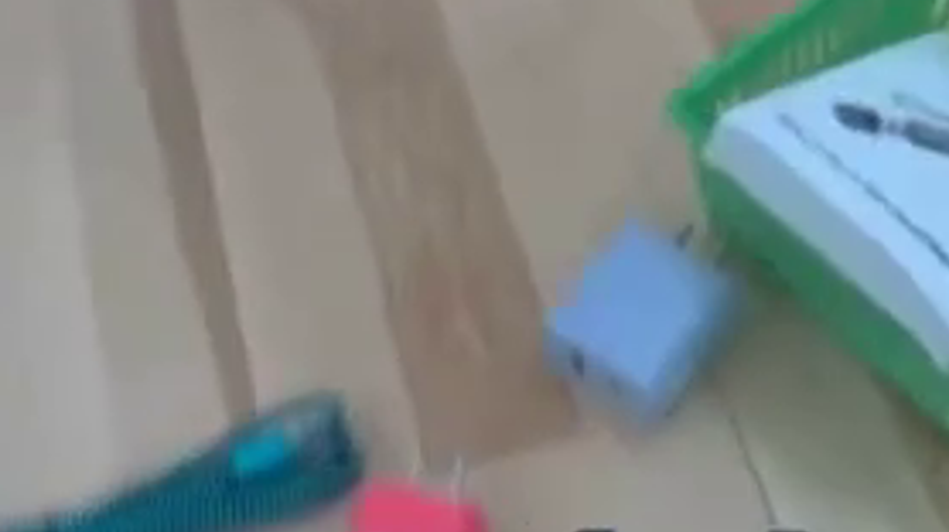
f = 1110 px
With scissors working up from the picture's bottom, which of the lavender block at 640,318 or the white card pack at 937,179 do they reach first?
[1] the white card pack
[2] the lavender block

[2]

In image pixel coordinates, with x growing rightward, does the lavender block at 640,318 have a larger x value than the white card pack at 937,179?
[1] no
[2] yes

[1]

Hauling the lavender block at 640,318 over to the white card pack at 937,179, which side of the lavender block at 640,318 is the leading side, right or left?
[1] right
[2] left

[1]

